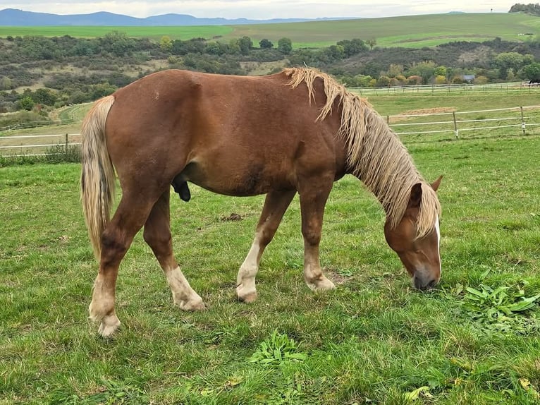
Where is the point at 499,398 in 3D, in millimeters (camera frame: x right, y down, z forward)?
(1200, 1023, 2393)

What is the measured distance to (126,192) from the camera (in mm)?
3963

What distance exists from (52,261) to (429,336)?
5.45 metres

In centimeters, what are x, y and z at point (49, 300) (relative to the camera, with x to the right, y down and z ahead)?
(-229, 102, 475)

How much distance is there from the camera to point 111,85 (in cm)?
5759

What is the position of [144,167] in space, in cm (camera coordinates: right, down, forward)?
(-107, -30, 391)

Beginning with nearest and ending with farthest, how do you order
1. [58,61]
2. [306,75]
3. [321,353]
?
1. [321,353]
2. [306,75]
3. [58,61]

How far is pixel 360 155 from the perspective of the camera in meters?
4.70

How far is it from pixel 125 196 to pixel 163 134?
0.63 metres

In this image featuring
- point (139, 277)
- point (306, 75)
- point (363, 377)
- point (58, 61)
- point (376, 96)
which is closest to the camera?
point (363, 377)

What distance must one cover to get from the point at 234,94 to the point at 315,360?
2.52 meters

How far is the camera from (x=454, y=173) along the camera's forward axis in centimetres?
1247

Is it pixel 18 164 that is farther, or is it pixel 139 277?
pixel 18 164

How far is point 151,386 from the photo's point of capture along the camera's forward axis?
2990 millimetres

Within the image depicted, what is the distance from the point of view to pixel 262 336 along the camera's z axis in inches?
141

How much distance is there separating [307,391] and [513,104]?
4600 centimetres

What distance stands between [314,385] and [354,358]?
361mm

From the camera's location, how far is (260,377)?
2.86m

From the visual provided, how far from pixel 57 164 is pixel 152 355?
17.4m

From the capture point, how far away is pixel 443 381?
2.60m

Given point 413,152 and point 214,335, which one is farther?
point 413,152

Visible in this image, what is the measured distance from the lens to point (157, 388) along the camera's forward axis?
2.97 meters
